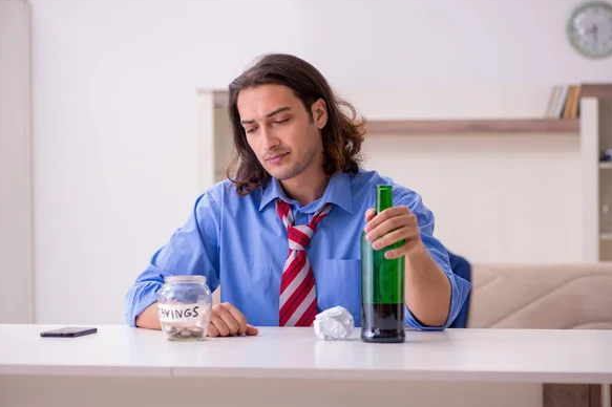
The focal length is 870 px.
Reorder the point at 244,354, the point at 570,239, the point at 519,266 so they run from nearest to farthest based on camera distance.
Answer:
the point at 244,354 → the point at 519,266 → the point at 570,239

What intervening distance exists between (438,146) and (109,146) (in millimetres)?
1954

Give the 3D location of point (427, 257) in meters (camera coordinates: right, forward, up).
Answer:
(0.24, 1.68, -0.10)

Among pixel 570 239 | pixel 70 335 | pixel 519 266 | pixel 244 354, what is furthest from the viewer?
pixel 570 239

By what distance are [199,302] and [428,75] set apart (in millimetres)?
3628

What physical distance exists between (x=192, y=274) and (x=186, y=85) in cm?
325

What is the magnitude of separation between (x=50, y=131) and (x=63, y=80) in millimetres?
319

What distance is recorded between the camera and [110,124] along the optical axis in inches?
203

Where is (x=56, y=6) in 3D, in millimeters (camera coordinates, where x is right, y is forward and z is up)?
(-1504, 5214, 1185)

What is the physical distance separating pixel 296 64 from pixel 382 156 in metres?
2.53

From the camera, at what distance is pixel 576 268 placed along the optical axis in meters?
2.17

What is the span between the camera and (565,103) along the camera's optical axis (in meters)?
4.38

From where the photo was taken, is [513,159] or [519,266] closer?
[519,266]

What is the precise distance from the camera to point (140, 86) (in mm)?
5158

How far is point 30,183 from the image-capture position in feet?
17.0

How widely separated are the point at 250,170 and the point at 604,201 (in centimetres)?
276

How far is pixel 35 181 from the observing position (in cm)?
522

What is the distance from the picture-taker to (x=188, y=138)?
202 inches

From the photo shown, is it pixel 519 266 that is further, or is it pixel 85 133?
pixel 85 133

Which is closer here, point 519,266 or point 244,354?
point 244,354

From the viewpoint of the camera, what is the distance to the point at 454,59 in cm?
490

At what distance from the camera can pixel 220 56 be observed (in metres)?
5.09

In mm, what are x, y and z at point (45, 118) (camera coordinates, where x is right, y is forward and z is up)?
(-1565, 5207, 514)
